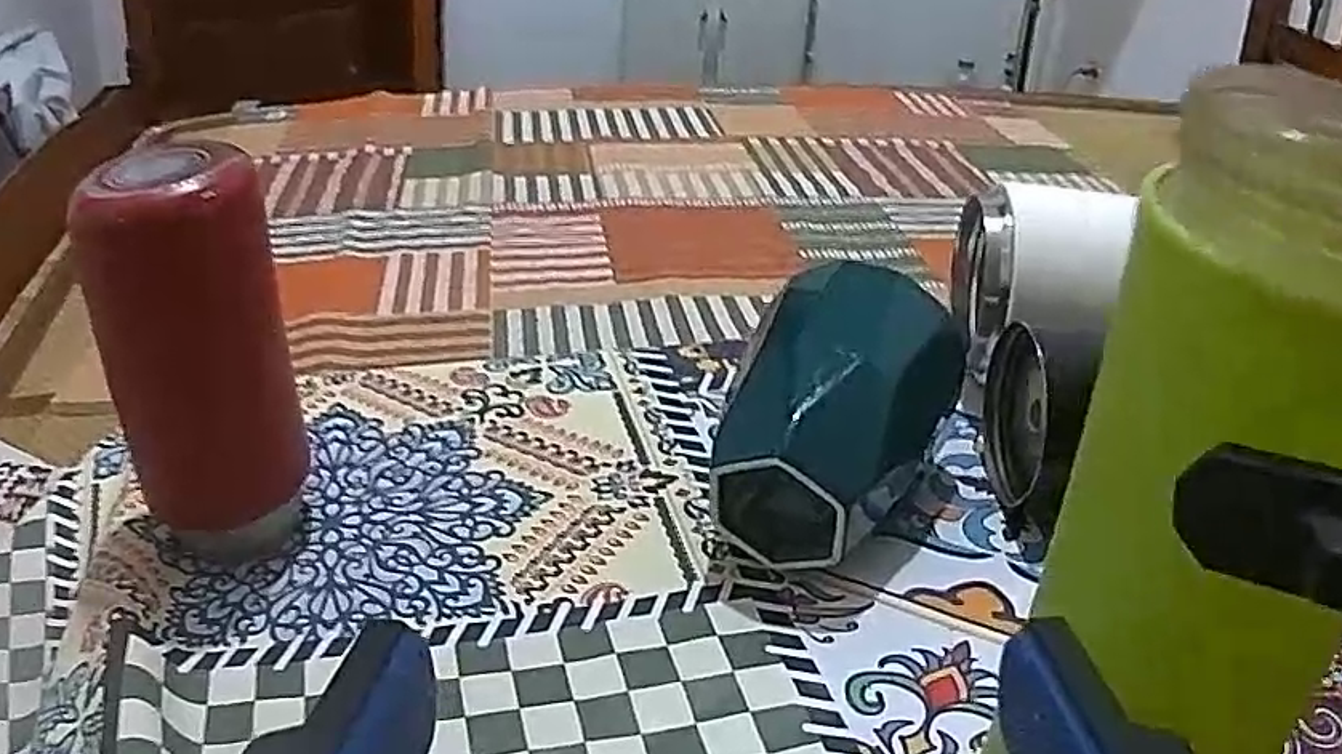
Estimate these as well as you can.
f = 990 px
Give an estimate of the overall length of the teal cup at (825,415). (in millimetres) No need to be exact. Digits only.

104

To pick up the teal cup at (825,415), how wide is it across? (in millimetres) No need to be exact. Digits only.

61

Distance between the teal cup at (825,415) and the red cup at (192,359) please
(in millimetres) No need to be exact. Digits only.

177

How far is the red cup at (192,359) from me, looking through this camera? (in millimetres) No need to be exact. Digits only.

242

